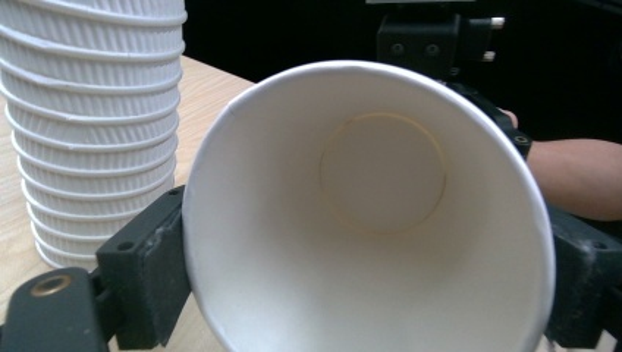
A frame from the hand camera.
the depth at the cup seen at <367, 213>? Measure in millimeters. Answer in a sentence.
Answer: Looking through the camera, the cup seen at <367, 213> is about 112 mm away.
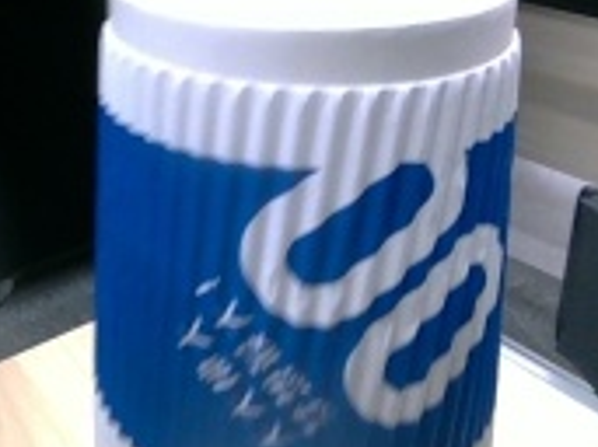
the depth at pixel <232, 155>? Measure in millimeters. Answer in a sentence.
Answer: Looking through the camera, pixel <232, 155> is about 91 mm away.
